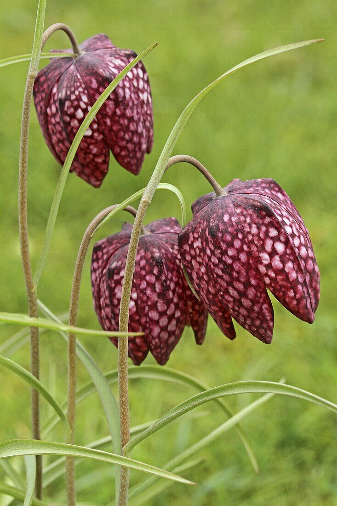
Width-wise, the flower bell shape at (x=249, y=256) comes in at three centimetres.
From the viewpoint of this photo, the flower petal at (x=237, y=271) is twenty-three centimetres away.
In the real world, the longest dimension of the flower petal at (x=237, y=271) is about four centimetres.
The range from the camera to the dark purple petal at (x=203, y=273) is twenty-four centimetres.
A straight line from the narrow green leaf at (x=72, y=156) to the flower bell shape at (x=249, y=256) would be five centimetres long.
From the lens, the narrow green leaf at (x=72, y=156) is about twenty-four centimetres away.
